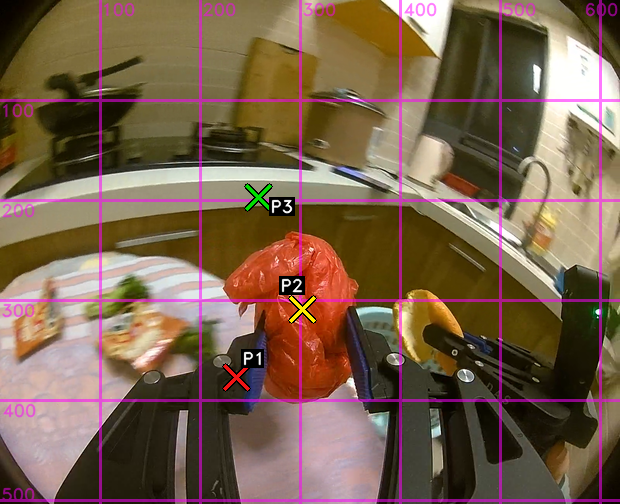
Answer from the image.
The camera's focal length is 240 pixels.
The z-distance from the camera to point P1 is 2.7 inches.
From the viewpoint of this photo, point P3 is 16.0 inches away.
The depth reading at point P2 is 4.2 inches.
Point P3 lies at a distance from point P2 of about 13.4 inches.
